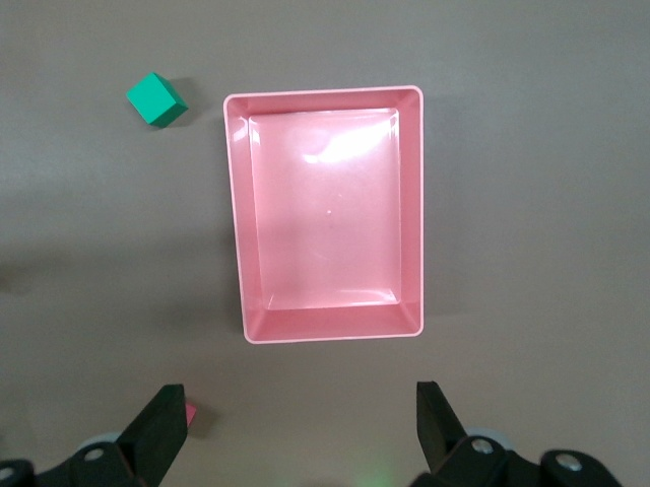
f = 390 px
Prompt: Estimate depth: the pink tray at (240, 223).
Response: Roughly 52.1 cm.

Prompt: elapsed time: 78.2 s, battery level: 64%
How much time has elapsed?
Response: The elapsed time is 78.2 seconds.

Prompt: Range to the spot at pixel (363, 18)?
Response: Roughly 54.0 cm.

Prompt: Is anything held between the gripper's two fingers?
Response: No, nothing

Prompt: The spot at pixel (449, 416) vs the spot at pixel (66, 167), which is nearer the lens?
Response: The spot at pixel (449, 416).

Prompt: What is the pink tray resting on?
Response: A plain grey surface

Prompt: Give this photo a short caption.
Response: Robot gripper above an empty tray

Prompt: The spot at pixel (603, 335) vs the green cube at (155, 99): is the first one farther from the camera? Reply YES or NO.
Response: YES.

